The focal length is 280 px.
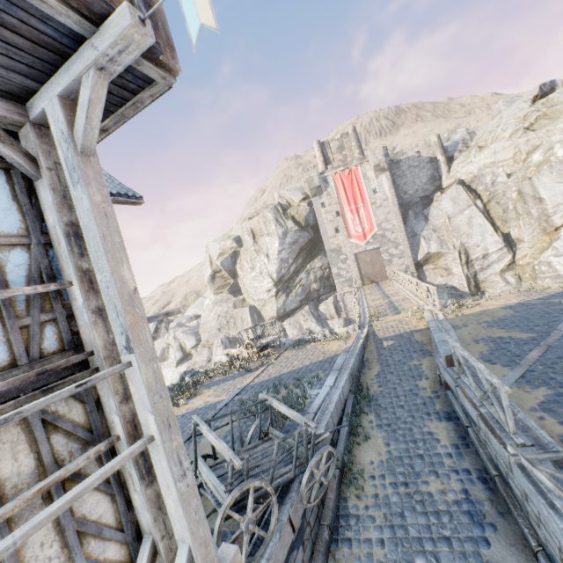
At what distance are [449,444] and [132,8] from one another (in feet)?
34.1

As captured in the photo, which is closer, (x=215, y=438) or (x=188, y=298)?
(x=215, y=438)

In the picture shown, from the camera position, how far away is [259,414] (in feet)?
21.4

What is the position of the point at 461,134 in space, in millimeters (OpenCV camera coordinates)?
(21249, -17404, 33250)

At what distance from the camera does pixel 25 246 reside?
3.22m

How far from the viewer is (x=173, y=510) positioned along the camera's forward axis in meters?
3.15

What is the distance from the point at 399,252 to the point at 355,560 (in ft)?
99.0

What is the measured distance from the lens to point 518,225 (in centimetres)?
2600

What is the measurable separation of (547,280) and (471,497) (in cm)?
2452

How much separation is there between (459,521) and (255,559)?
4496 mm

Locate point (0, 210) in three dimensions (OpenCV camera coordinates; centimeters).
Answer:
(-309, -78, 309)

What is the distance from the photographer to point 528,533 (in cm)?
518

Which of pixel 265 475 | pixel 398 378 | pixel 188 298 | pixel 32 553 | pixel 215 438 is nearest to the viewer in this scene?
pixel 32 553

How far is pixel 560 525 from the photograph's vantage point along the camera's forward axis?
12.4 ft

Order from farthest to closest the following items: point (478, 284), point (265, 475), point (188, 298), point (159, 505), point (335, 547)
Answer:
point (188, 298), point (478, 284), point (335, 547), point (265, 475), point (159, 505)

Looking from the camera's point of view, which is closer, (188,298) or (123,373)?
(123,373)

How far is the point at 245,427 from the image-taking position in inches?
342

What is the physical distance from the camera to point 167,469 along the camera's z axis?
10.1 ft

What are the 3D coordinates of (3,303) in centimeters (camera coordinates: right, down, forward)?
(-286, 23, 290)

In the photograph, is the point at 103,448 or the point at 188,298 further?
the point at 188,298

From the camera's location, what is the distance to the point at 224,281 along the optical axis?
42688mm

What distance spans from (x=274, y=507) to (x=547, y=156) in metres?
33.2

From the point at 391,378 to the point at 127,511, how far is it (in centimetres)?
981
